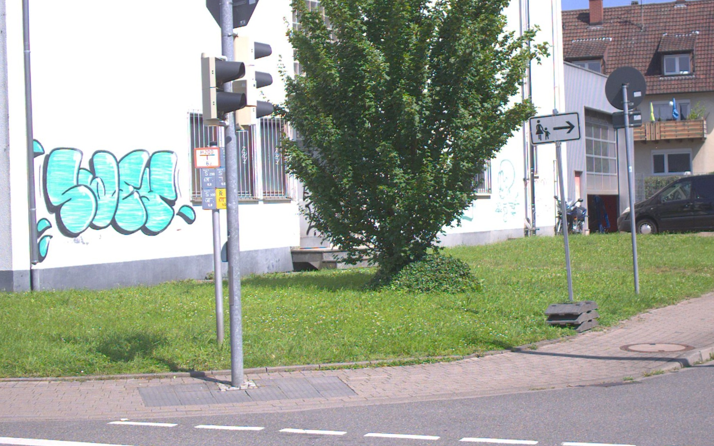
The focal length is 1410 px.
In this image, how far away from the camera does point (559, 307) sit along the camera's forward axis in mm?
17572

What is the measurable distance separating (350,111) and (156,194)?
202 inches

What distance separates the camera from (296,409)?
11.7 m

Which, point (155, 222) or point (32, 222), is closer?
point (32, 222)

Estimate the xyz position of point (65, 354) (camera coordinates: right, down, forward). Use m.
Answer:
(-2.81, 1.26, 13.62)

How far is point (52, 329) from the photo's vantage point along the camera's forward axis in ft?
51.6

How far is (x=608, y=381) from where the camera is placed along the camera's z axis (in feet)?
42.6

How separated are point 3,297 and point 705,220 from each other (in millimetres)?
27149

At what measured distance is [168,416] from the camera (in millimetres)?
11534

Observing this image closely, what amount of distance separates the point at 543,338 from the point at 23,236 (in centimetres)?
915

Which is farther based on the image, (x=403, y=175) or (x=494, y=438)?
(x=403, y=175)

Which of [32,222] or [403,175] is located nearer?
[403,175]

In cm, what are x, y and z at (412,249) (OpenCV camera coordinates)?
(75, 36, 1908)

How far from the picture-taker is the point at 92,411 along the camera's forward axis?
11748mm

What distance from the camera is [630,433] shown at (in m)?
10.2

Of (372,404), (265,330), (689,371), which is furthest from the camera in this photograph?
(265,330)

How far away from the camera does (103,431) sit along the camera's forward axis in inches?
422

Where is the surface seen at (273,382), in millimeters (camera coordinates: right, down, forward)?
(-766, 1449, 12887)

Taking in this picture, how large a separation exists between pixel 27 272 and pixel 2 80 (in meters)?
2.85

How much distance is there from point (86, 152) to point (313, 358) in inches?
373

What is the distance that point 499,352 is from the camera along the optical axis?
1414cm

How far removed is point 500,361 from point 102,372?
384 centimetres

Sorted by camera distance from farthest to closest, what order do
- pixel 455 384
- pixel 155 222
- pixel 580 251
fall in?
pixel 580 251 → pixel 155 222 → pixel 455 384
